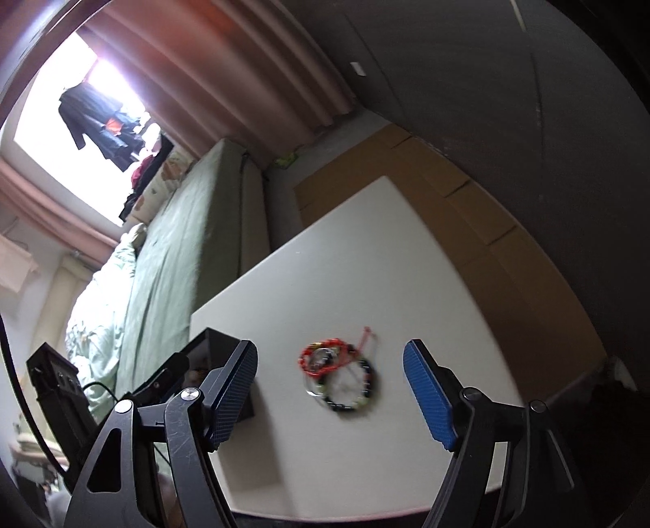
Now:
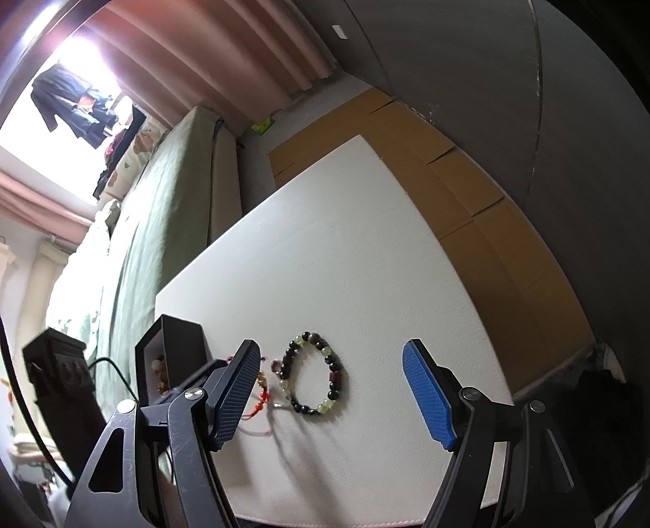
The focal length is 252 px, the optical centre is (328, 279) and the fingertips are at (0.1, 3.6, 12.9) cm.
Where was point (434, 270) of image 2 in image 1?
[451, 290]
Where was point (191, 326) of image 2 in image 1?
[232, 340]
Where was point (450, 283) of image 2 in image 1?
[464, 301]
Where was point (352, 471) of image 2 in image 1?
[381, 464]
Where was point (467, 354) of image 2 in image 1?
[480, 361]
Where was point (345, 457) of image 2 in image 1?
[378, 454]
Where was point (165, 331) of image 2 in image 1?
[211, 343]
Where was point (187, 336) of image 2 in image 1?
[229, 350]
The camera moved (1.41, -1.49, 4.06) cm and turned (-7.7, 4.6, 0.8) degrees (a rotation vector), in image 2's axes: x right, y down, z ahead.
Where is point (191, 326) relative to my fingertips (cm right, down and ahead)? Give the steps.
In image 1: (232, 340)
Lens distortion: too large to triangulate
Depth by eye ~ 27.5 cm
Right of the camera ~ -17.0 cm
Down from the camera ~ 5.8 cm
From the fingertips = (right, down, depth) - fingertips = (-17.0, 5.8, 27.5) - (0.1, 3.6, 12.9) = (-17.1, 2.2, 14.6) cm
Would the fingertips close on that exact spot? no
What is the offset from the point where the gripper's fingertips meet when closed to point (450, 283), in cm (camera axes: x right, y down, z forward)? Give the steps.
In image 1: (464, 301)
Lens distortion: too large to triangulate
Depth by eye ~ 15.8 cm
Right of the camera ~ 8.3 cm
Down from the camera ~ 0.3 cm
From the fingertips = (right, down, depth) - fingertips = (8.3, 0.3, 15.8) - (0.1, 3.6, 12.9) = (8.2, -3.3, 2.9) cm
Would the fingertips close on that exact spot? no
